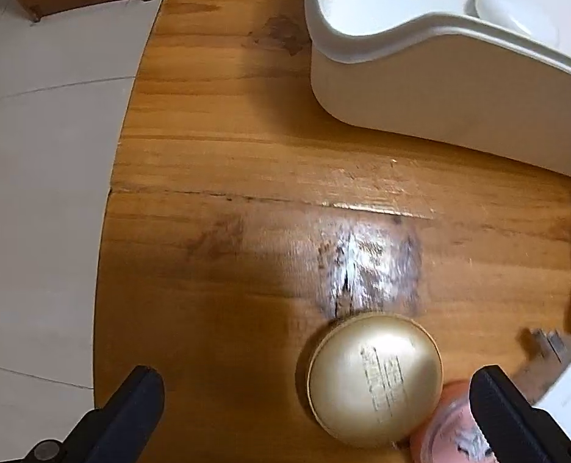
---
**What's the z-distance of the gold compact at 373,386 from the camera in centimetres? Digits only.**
12.2

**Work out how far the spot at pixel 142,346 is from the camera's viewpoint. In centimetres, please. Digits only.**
13.8

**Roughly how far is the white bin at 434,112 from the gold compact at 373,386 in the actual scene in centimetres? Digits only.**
9.9

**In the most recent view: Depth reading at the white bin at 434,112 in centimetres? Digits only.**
12.0

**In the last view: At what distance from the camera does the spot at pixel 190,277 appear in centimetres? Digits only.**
14.3

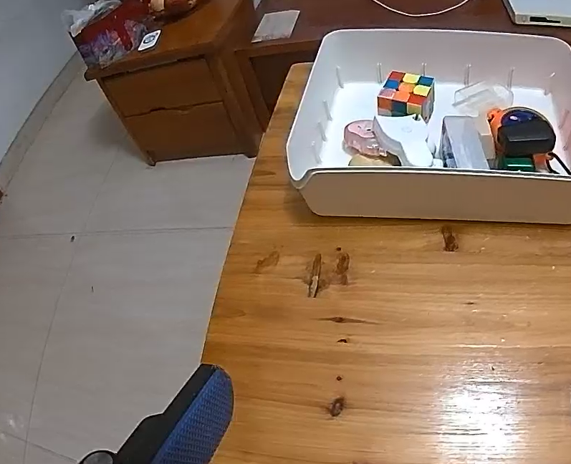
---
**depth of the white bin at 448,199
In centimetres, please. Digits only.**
38.8

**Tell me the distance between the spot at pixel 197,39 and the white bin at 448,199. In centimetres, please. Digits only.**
101.0

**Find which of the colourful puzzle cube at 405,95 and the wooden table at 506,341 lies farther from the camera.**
colourful puzzle cube

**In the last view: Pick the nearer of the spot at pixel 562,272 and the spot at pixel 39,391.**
spot at pixel 562,272

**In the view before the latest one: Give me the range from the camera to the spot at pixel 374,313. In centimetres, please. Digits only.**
13.9

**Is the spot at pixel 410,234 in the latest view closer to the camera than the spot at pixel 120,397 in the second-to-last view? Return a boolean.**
false

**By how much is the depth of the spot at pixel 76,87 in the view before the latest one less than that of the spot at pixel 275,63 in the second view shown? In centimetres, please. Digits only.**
45.6

